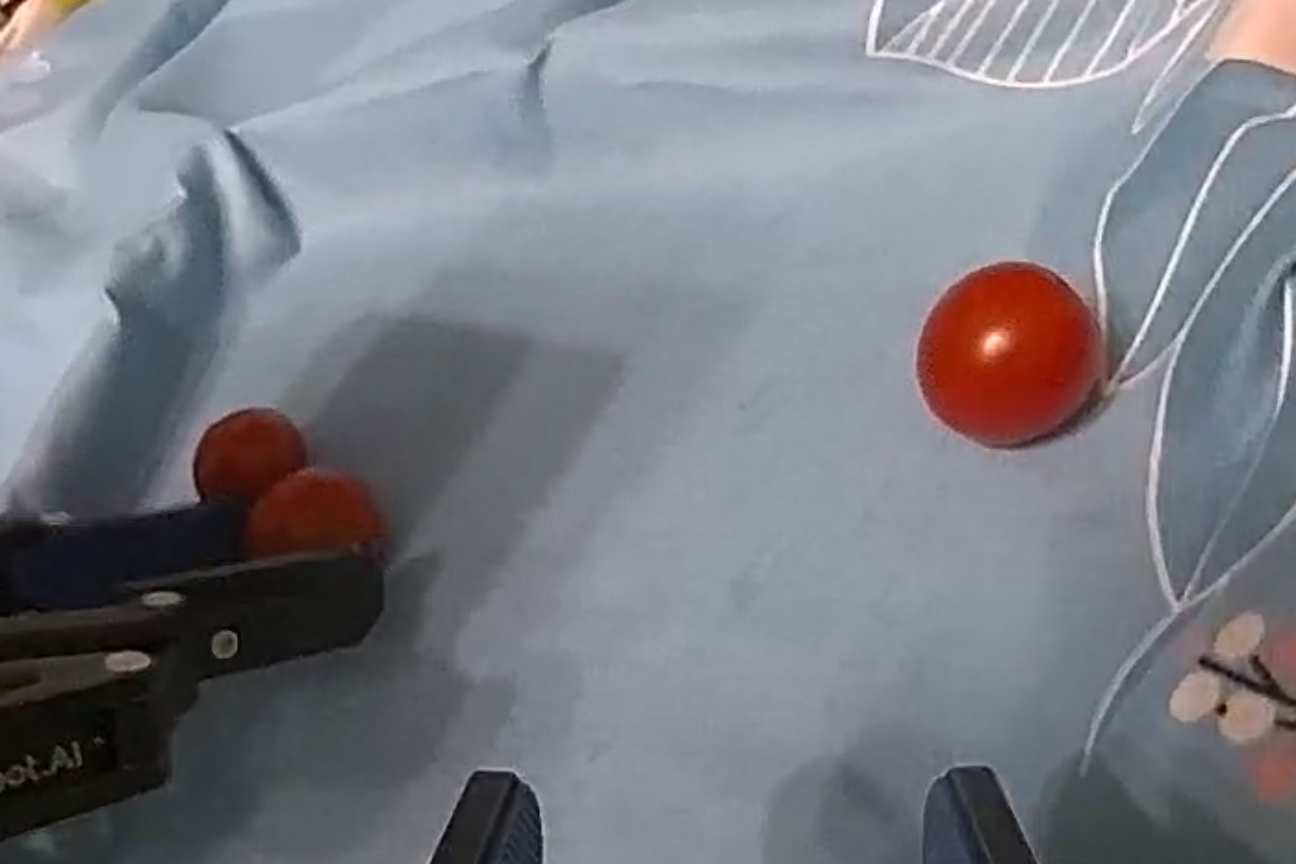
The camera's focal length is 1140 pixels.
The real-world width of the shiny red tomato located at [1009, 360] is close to 0.031 m.
